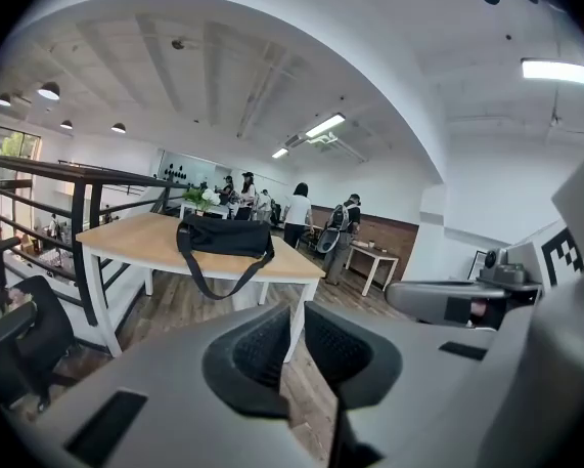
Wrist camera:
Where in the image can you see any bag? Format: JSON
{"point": [224, 238]}
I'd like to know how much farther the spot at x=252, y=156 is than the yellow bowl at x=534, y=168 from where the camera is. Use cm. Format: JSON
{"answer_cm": null}
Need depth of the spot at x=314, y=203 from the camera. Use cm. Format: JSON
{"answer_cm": 508}
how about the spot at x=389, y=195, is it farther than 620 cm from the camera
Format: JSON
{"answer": false}
